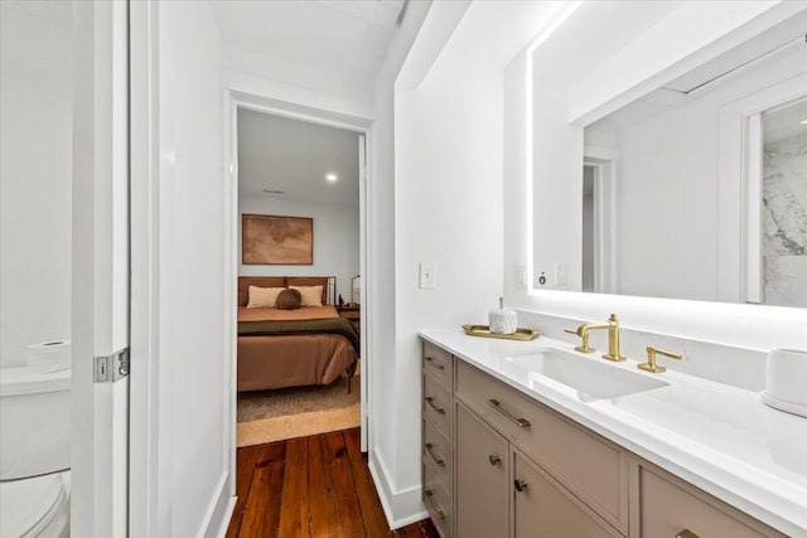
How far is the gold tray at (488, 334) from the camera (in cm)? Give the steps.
Edges: (462, 330), (539, 336)
Actual span ≈ 35.2 cm
Span in the image = √((539 − 462)² + (336 − 330)²) = 77 px
Focal length ≈ 310 px
Depth = focal length × actual span ÷ span in the image = 310 × 35.2 ÷ 77 = 141.7 cm
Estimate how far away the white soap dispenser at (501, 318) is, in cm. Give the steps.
Edges: (502, 296), (502, 335)
Actual span ≈ 17.5 cm
Span in the image = 335 − 296 = 39 px
Depth = focal length × actual span ÷ span in the image = 310 × 17.5 ÷ 39 = 139.1 cm
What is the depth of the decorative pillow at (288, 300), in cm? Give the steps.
Edges: (275, 299), (301, 299)
Actual span ≈ 36.6 cm
Span in the image = 301 − 275 = 26 px
Depth = focal length × actual span ÷ span in the image = 310 × 36.6 ÷ 26 = 436.4 cm
